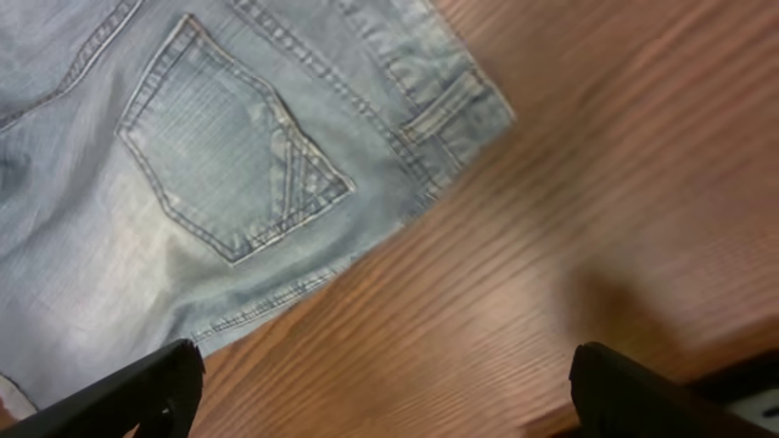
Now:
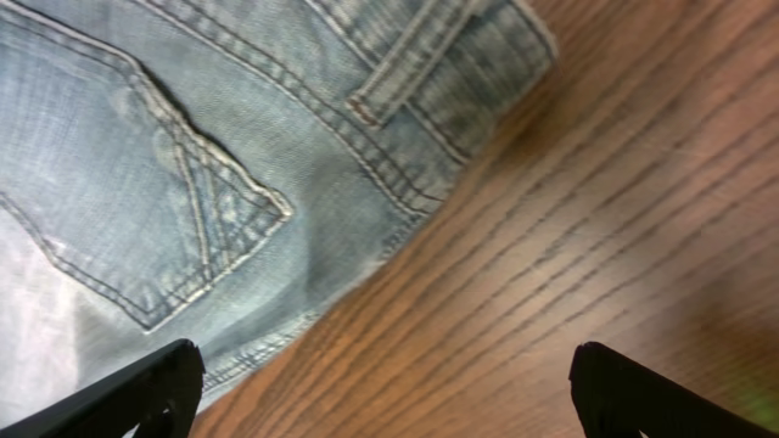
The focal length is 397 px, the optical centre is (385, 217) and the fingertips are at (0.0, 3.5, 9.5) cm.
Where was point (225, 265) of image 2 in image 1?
[299, 221]
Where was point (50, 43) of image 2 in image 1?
[229, 73]
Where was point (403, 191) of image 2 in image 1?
[425, 182]
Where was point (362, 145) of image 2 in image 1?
[404, 154]
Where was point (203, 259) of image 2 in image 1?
[283, 216]
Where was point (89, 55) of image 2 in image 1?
[248, 82]
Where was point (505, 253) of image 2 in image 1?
[476, 229]
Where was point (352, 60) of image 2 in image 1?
[407, 107]
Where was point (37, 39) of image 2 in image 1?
[223, 71]
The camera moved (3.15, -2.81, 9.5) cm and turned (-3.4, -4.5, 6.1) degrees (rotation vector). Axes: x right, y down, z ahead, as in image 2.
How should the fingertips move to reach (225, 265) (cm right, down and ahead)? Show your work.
Match in image 1: (299, 221)
Lens distortion: small
Corrected for the turn = (299, 221) rotated by (3.4, 4.5, -6.1) degrees = (331, 205)
Shift in x = 331 - 225 = 106 px
Pixels from centre = 331 - 385 = -54 px
Depth = (focal length * move right - pixels from centre * move ahead) / shift = (397 * 3.15 - (-54) * 9.5) / 106 = (1250.55 - (-513)) / 106 = 1763.55 / 106 = 16.6 cm
Right of the camera = (x - centre x) * depth / focal length = (225 - 385) * 16.6 / 397 = -6.7 cm
Down from the camera = (y - centre y) * depth / focal length = (265 - 217) * 16.6 / 397 = 2.0 cm
From the fingertips = (right, down, depth) - fingertips = (-6.7, 2.0, 16.6) - (0.0, 3.5, 9.5) = (-6.7, -1.5, 7.1) cm
Is that point where the fingertips would close? no
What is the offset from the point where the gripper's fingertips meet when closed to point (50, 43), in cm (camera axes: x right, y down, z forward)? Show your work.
Match in image 1: (229, 73)
Lens distortion: small
Corrected for the turn = (229, 73) rotated by (3.4, 4.5, -6.1) degrees = (246, 66)
Shift in x = 246 - 50 = 196 px
Pixels from centre = 246 - 385 = -139 px
Depth = (focal length * move right - pixels from centre * move ahead) / shift = (397 * 3.15 - (-139) * 9.5) / 196 = (1250.55 - (-1320.5)) / 196 = 2571.05 / 196 = 13.1 cm
Right of the camera ~ -11.2 cm
Down from the camera ~ -5.8 cm
From the fingertips = (right, down, depth) - fingertips = (-11.2, -5.8, 13.1) - (0.0, 3.5, 9.5) = (-11.2, -9.3, 3.6) cm
Is that point where the fingertips would close? no
